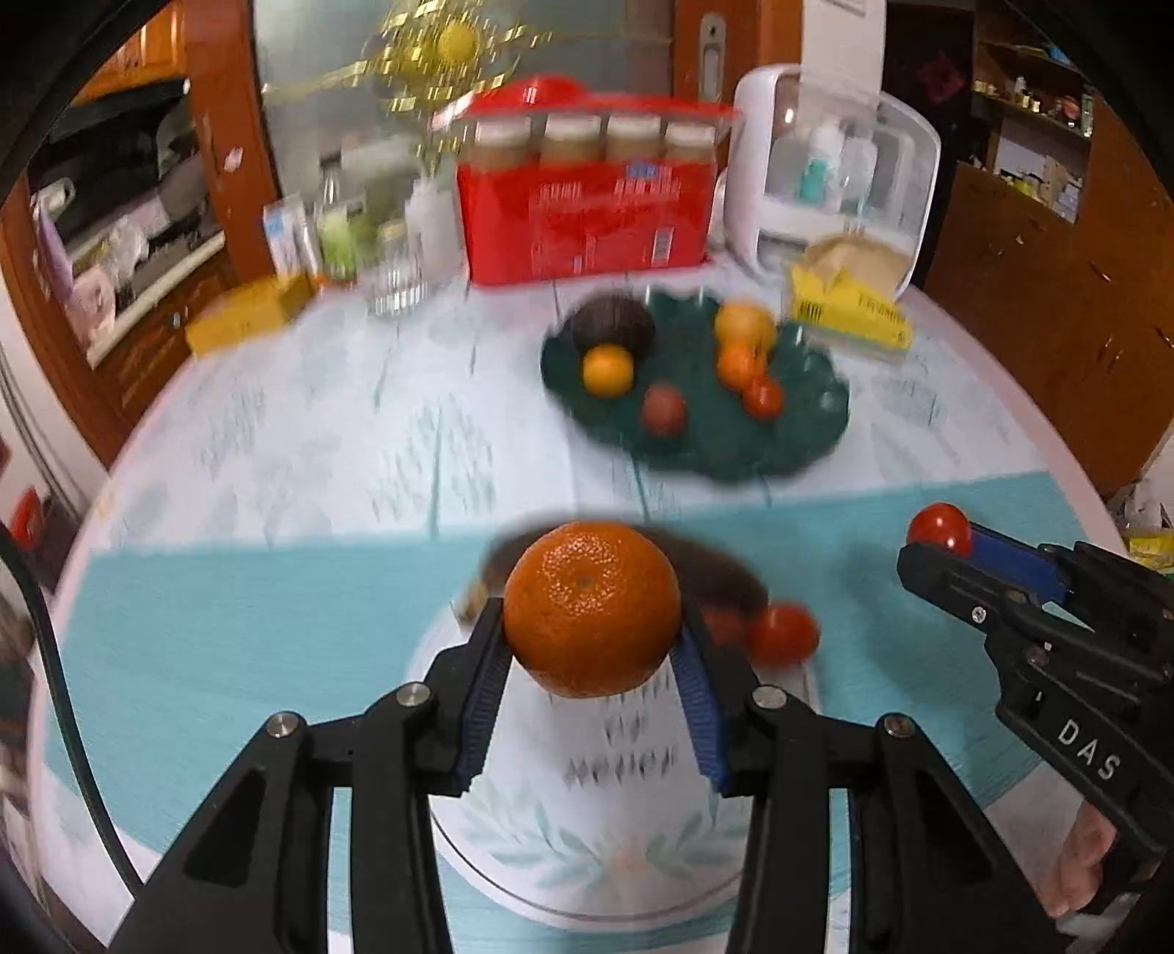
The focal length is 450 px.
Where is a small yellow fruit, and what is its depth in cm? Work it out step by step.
Pixel: (609, 369)
Edges: (582, 370), (633, 370)
Span in the image = 633 - 582 = 51 px
Real span ≈ 3.6 cm
Distance = focal length × real span / span in the image = 450 × 3.6 / 51 = 31.8 cm
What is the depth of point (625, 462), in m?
0.292
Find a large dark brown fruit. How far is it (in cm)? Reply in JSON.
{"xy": [605, 319], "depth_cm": 31.7}
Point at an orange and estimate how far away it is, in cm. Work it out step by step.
Pixel: (593, 597)
Edges: (503, 609), (680, 609)
Span in the image = 680 - 503 = 177 px
Real span ≈ 4.2 cm
Distance = focal length × real span / span in the image = 450 × 4.2 / 177 = 10.7 cm
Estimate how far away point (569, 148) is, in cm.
34.5
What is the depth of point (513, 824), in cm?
15.8
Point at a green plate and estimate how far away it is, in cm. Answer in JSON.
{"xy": [723, 442], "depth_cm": 29.5}
